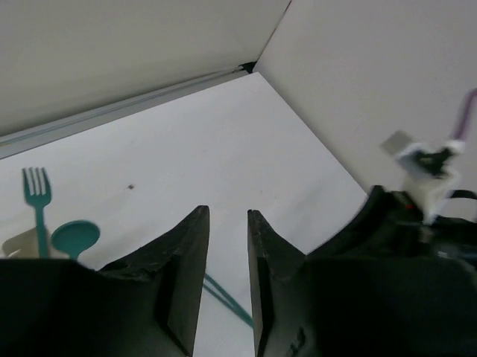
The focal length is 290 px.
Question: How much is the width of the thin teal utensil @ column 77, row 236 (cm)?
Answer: 4.1 centimeters

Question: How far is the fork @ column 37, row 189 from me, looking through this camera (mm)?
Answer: 282 millimeters

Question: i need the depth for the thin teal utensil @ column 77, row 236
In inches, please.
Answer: 10.7 inches

